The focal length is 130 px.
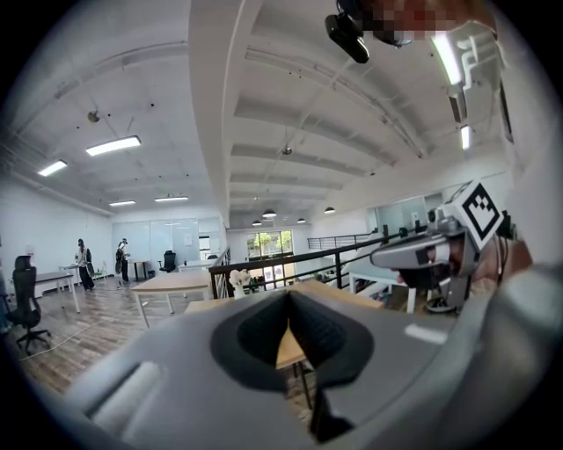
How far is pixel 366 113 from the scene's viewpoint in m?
2.13

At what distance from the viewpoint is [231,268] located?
119.9 cm

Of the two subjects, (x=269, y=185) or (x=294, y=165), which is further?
(x=269, y=185)

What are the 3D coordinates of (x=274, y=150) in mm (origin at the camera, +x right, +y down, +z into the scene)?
(-338, -2253, 3730)

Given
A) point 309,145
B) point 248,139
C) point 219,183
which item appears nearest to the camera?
point 219,183

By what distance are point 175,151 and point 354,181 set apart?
714.2 cm

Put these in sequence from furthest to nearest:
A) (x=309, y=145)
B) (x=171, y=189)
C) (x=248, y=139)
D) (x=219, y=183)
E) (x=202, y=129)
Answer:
(x=171, y=189), (x=309, y=145), (x=248, y=139), (x=219, y=183), (x=202, y=129)

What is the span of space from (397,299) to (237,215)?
772.3 centimetres

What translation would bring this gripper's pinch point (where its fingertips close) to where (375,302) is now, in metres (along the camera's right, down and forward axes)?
(0.575, 0.455, 0.581)

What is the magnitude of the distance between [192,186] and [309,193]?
18.239ft

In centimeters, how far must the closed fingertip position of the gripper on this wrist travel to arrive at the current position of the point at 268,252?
758.2

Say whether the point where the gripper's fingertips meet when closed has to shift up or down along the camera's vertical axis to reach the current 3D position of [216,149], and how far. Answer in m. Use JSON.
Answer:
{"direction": "up", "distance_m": 0.804}

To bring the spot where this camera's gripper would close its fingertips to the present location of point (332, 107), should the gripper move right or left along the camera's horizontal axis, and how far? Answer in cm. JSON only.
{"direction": "right", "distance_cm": 93.8}

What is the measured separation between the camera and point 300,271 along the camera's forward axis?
26.946ft

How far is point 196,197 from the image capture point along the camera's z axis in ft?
16.38

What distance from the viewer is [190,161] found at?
324.6cm

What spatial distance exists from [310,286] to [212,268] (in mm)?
953

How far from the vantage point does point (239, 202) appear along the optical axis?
6727 millimetres

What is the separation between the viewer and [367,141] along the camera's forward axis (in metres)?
3.11

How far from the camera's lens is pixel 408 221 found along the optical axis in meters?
5.06

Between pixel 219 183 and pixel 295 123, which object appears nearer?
pixel 219 183

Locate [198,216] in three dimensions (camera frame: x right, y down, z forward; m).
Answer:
(-3.635, -0.332, 4.989)

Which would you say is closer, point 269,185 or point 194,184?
point 194,184

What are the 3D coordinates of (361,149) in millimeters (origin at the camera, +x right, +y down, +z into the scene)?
(2228, -2201, 3291)

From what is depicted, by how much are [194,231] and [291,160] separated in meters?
4.65

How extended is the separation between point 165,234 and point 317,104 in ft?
20.85

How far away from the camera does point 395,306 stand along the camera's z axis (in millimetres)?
1425
